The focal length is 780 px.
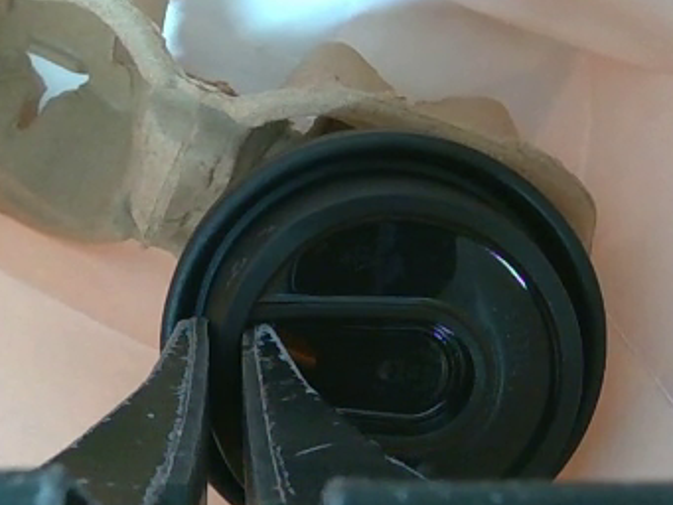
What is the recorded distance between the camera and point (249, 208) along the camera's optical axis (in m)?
0.149

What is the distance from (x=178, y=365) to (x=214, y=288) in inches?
1.41

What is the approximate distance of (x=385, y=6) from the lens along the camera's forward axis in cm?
24.0

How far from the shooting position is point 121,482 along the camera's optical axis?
0.072 m

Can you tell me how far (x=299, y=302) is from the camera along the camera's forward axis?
5.70 inches

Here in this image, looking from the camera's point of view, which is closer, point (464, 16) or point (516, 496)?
point (516, 496)

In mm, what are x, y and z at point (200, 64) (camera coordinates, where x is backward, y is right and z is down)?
(-244, -44, -60)

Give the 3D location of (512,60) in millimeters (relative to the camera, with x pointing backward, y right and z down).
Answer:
(-249, 54, -60)

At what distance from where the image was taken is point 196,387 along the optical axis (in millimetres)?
104

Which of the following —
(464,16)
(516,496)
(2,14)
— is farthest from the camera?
(464,16)

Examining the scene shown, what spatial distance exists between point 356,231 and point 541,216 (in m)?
0.037

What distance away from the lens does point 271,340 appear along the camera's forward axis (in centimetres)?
12.8

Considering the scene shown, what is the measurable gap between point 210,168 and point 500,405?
3.56 inches

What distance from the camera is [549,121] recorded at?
10.07 inches

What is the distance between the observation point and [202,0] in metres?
0.237

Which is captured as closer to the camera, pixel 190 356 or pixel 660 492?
pixel 660 492

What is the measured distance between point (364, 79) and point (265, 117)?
0.103 feet

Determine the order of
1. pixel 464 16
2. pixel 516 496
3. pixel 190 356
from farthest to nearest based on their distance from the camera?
pixel 464 16 > pixel 190 356 > pixel 516 496

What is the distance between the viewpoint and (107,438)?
0.086 meters

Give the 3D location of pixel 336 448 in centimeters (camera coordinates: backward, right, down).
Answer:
(-8.6, 0.0, 2.2)

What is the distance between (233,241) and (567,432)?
0.075 m

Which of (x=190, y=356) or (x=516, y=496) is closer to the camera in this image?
(x=516, y=496)
